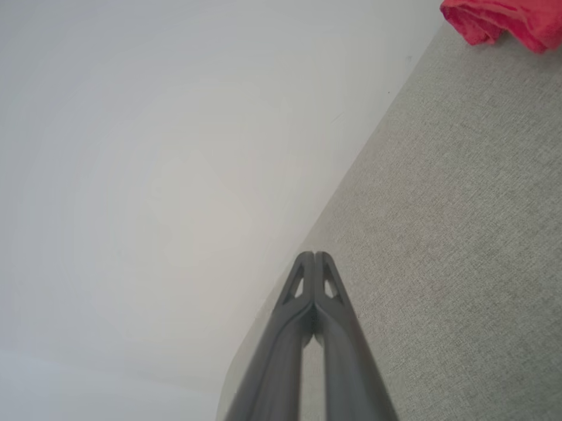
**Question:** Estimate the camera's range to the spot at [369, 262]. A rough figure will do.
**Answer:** roughly 26 cm

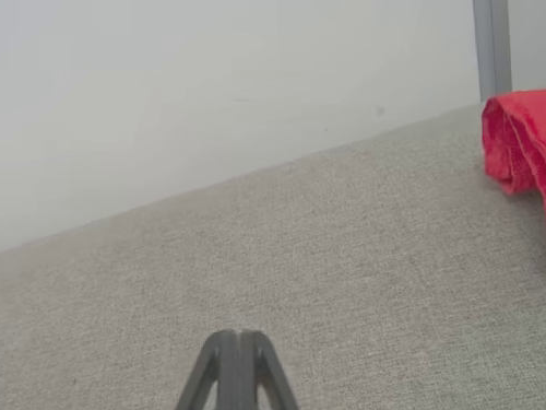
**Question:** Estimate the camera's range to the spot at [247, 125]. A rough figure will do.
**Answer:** roughly 61 cm

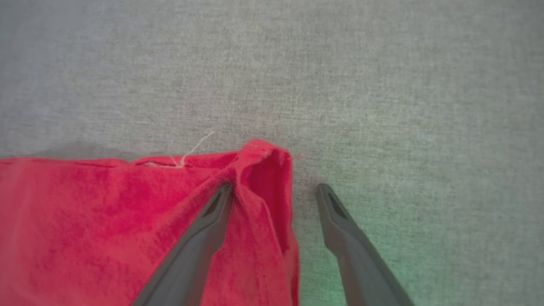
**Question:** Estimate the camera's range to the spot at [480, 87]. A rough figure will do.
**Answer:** roughly 10 cm

